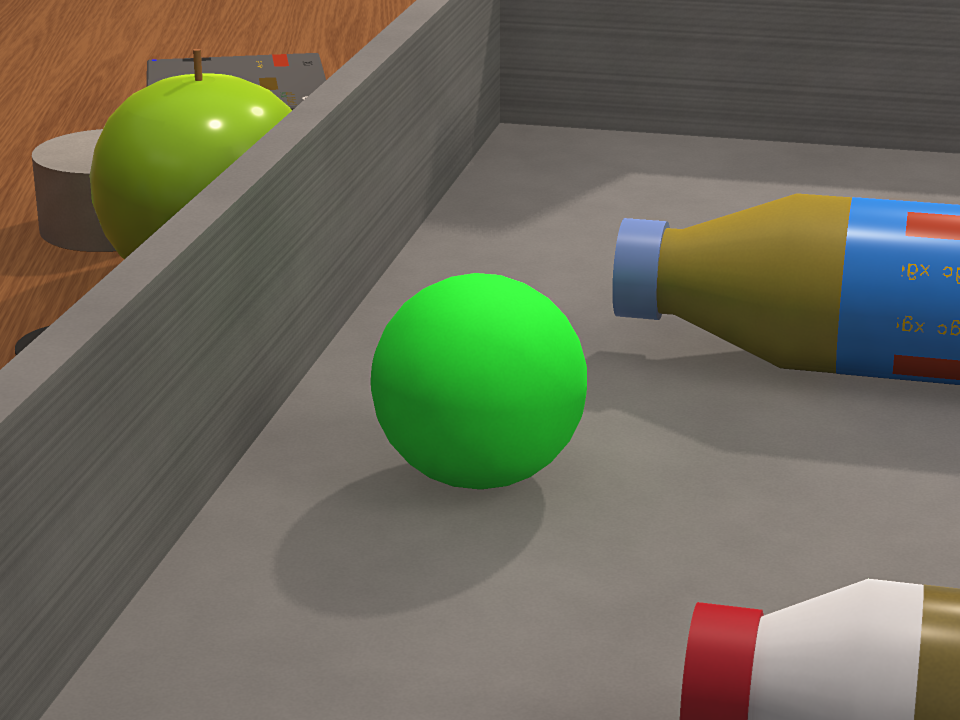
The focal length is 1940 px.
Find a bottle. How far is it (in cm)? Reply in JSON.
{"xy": [809, 283], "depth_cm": 55.2}
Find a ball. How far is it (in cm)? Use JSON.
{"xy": [479, 381], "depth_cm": 48.1}
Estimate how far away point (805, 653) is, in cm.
36.9
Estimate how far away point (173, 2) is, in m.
1.025
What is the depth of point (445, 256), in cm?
67.2
